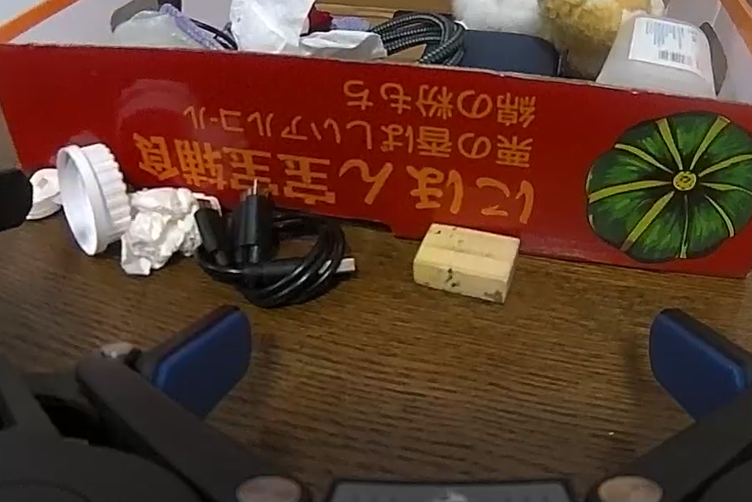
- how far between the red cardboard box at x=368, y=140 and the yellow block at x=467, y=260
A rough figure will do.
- I'd say 5 centimeters.
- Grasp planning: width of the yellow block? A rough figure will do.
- I'd say 3 centimeters.
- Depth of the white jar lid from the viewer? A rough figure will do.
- I'd estimate 19 centimeters.
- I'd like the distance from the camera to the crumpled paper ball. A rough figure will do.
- I'd say 20 centimeters.
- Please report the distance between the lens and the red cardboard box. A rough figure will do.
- Maybe 20 centimeters.
